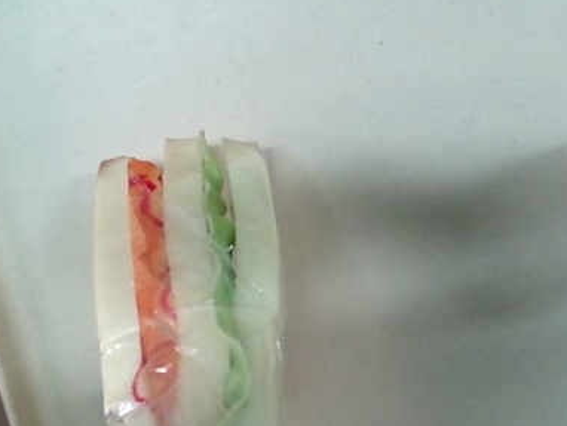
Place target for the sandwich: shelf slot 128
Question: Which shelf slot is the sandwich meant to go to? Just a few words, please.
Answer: Shelf slot 128

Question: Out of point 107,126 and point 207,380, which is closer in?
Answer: point 207,380

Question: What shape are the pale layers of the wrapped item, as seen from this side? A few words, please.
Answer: Long, narrow strips

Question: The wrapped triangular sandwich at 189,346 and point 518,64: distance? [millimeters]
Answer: roughly 144 mm

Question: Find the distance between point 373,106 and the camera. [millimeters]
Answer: roughly 198 mm

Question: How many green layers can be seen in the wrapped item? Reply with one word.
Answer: One

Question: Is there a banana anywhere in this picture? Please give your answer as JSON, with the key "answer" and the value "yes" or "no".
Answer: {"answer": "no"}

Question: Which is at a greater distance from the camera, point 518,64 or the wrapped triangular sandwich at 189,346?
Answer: point 518,64

